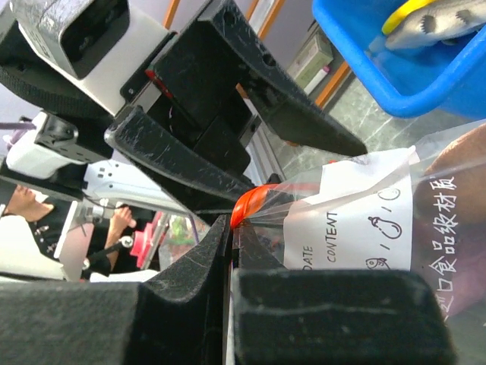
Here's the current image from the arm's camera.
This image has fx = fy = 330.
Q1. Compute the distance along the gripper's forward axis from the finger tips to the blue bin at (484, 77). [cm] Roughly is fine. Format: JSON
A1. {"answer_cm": 12}

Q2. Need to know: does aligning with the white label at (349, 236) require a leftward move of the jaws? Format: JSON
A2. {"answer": false}

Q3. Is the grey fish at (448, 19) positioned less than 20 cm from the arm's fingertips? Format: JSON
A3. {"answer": false}

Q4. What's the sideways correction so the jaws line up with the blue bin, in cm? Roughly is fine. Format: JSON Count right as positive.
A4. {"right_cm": 17}

